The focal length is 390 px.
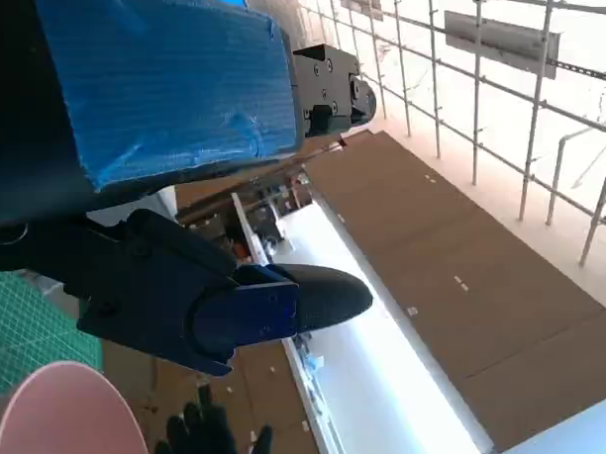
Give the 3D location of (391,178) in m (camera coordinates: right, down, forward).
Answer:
(0.686, -0.375, 3.004)

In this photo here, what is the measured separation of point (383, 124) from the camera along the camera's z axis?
169.37 inches

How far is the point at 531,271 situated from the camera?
6.894 ft

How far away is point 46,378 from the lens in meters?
0.316

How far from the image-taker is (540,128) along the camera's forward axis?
261.1cm

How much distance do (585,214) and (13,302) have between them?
3.001 metres

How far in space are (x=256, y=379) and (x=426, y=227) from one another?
1.420 meters

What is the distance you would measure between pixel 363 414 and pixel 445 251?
1.057 m

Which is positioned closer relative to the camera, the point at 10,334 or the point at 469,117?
the point at 10,334

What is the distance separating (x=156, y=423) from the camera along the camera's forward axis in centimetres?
201.0

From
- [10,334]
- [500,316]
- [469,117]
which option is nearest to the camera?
[10,334]

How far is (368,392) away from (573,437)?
1365 mm

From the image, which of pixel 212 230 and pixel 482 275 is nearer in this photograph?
pixel 482 275

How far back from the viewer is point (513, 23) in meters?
2.459

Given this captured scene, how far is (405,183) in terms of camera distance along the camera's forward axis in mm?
2924

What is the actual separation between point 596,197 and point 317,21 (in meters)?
3.579

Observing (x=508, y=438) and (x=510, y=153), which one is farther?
(x=510, y=153)

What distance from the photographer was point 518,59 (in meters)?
2.505

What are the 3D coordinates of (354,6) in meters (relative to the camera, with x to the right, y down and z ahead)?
(0.548, -2.328, 4.058)

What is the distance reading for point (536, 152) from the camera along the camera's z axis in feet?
8.931

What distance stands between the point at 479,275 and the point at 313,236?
131.9 cm

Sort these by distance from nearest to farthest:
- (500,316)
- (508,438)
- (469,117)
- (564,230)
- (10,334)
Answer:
(10,334) < (508,438) < (500,316) < (564,230) < (469,117)

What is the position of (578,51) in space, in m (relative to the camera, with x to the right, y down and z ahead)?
(1.557, -0.990, 2.166)
